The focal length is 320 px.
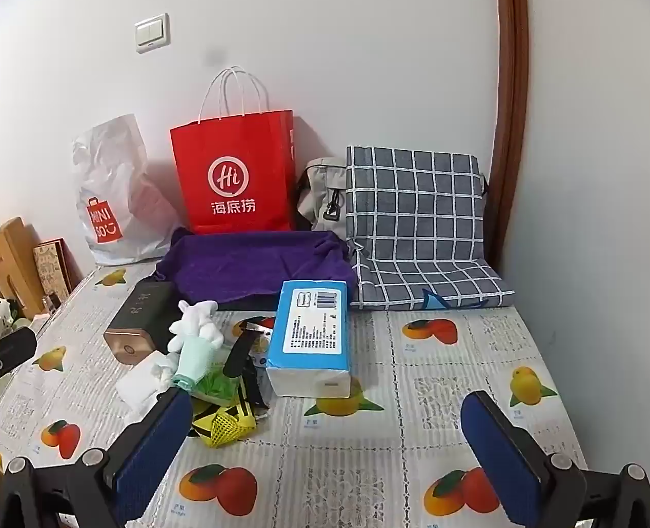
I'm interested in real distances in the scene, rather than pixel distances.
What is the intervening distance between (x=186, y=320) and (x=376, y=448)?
255 millimetres

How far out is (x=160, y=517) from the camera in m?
0.202

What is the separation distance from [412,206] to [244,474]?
49.5 centimetres

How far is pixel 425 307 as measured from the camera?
463mm

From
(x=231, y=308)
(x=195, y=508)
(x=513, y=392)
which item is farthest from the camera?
(x=231, y=308)

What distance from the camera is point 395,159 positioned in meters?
0.550

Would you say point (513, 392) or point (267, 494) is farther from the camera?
point (513, 392)

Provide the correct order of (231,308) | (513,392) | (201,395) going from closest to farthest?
(201,395), (513,392), (231,308)

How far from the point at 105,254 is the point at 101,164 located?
0.220 m

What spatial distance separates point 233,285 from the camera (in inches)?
20.95

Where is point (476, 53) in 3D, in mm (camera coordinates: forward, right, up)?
(538, 335, 488)

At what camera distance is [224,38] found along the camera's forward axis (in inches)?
21.03

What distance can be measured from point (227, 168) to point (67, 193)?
0.584 m

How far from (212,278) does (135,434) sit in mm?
514

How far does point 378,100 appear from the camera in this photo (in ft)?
2.020

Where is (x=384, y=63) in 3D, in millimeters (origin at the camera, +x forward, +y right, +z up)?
(571, 123, 433)

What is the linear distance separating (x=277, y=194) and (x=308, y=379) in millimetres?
396

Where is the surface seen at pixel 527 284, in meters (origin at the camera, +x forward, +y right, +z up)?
(0.605, 0.453, -0.033)

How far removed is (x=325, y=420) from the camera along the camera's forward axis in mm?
313

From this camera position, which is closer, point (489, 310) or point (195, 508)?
point (195, 508)

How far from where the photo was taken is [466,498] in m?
0.220

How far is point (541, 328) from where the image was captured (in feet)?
1.761

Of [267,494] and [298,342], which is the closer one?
[267,494]
